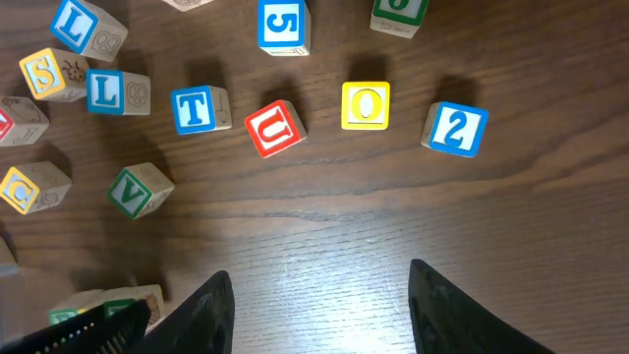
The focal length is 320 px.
(1) Taking depth into account, what's the distance between the spot at pixel [279, 175] and the spot at pixel [545, 92]?
Solution: ~19.5 centimeters
(2) The spot at pixel [117, 282] is how far from the spot at pixel [570, 324]?
Solution: ~37.6 centimeters
(3) What distance separates the spot at pixel [545, 92] from the camera?
Solution: ~21.3 centimeters
